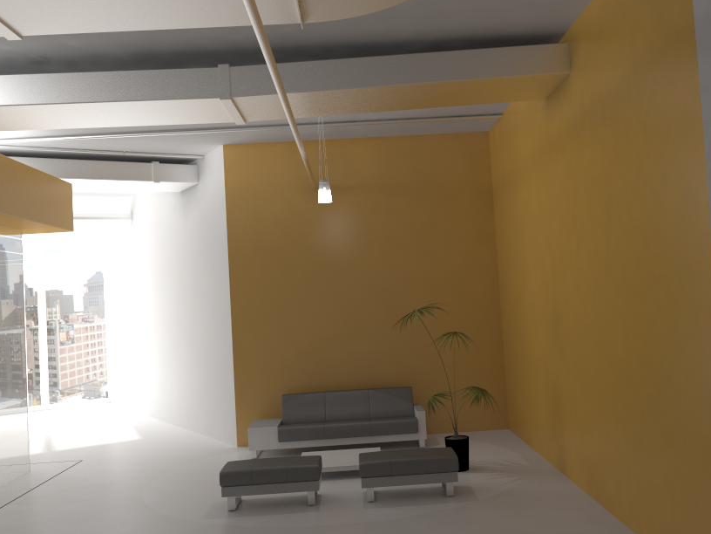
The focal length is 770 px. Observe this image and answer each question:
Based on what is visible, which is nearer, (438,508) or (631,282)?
(631,282)

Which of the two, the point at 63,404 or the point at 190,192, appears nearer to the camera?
the point at 190,192

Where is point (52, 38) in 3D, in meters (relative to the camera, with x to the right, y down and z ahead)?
(-2.68, -2.02, 6.91)

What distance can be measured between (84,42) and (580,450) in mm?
6146

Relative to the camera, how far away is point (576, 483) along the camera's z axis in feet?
26.2

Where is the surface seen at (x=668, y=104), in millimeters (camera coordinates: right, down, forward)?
(2112, -1096, 5127)

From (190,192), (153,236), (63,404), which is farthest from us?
(63,404)

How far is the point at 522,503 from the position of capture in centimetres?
741

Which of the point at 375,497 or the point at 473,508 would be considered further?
the point at 375,497

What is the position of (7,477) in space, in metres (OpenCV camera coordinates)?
(-4.40, 2.66, 9.97)

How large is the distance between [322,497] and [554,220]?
12.6 feet

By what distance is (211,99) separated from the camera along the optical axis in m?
7.35

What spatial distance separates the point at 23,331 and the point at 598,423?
7661 millimetres

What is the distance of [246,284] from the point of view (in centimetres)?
1159

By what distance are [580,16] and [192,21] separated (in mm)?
3510

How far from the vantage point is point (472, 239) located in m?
11.6

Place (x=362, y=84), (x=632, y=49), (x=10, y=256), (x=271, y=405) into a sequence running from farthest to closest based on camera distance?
1. (x=271, y=405)
2. (x=10, y=256)
3. (x=362, y=84)
4. (x=632, y=49)

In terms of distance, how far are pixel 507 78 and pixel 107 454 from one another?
808 centimetres

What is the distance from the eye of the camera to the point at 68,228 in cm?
1116

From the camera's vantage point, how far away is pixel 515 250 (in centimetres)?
1030

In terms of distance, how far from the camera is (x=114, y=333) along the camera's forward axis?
17.9m

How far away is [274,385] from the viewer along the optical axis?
454 inches

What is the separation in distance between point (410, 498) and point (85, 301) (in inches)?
496
